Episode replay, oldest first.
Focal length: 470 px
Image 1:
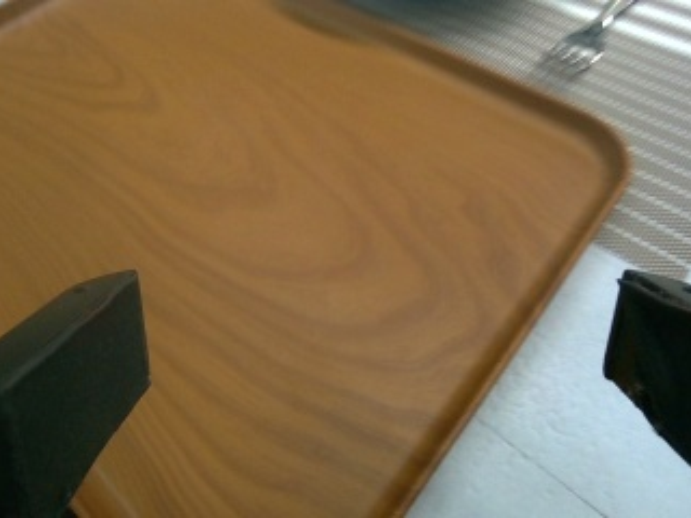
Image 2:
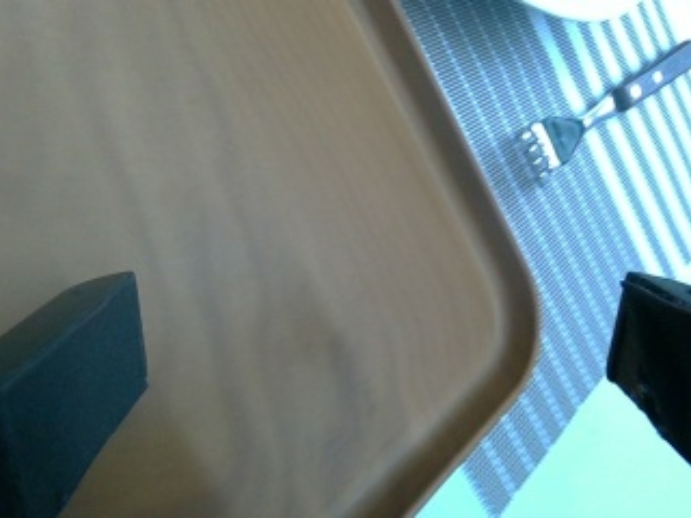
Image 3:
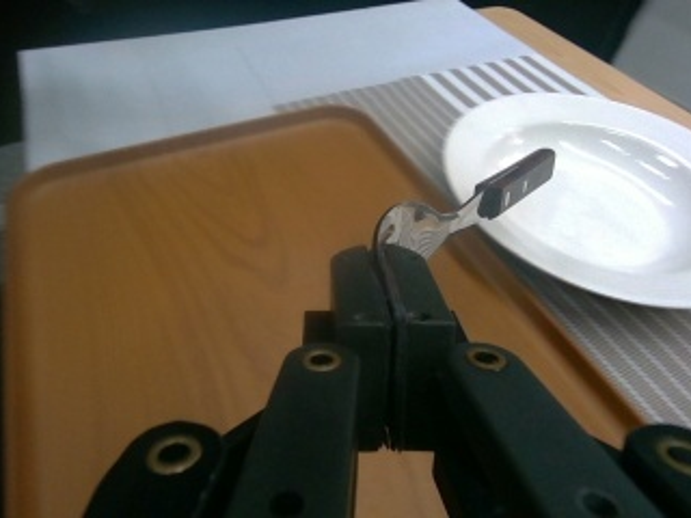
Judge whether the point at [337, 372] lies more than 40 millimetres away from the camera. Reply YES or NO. YES.
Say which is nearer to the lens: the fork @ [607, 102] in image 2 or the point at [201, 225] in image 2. The point at [201, 225] in image 2.
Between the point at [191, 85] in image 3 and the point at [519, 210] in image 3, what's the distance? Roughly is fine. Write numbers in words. Three hundred one millimetres.
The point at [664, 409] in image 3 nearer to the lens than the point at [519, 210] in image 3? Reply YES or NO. YES.
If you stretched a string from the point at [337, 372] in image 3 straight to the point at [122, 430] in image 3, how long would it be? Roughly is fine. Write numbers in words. One hundred eighty-five millimetres.
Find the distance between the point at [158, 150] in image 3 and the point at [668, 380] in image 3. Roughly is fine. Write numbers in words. Three hundred fifty-two millimetres.
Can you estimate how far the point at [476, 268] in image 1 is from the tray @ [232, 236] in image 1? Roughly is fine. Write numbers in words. One hundred eight millimetres.
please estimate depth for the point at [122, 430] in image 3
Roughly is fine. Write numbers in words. Two hundred eleven millimetres.
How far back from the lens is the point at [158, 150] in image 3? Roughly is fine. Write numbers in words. Three hundred forty-two millimetres.
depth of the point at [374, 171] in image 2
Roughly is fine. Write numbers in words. One hundred fifty-four millimetres.
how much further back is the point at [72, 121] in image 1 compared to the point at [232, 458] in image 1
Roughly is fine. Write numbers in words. Ninety-one millimetres.
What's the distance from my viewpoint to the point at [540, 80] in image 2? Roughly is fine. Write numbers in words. Two hundred fifteen millimetres.
